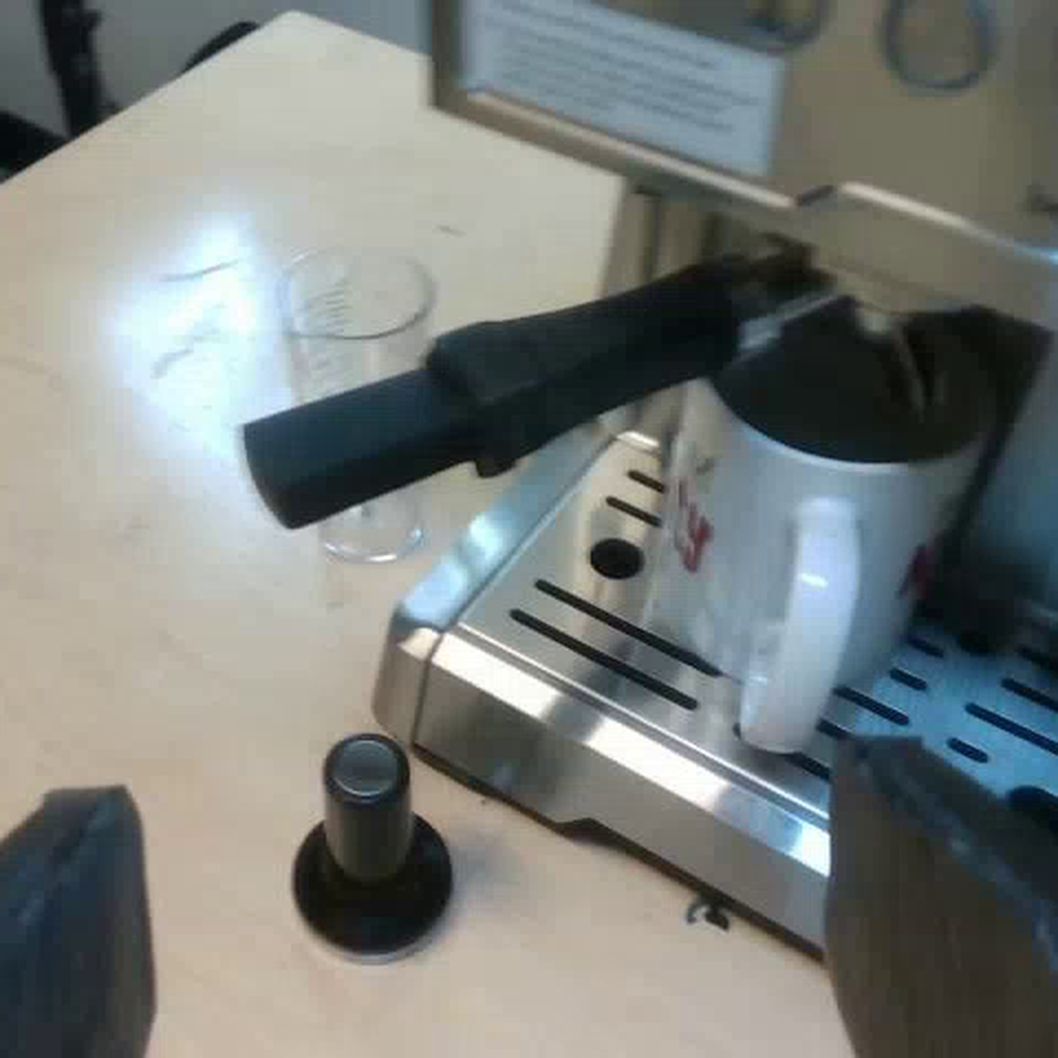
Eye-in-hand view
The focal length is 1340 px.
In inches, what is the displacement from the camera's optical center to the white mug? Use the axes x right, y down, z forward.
3.5, -0.6, 13.6

